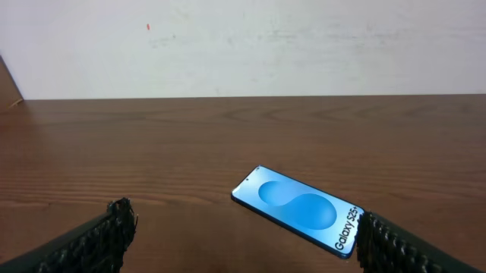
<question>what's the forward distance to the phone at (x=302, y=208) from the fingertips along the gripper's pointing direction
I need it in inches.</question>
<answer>6.5 in</answer>
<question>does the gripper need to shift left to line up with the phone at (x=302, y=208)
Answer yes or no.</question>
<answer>No</answer>
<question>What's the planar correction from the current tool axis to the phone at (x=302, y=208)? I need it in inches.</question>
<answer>Right by 2.8 in, down by 5.6 in</answer>
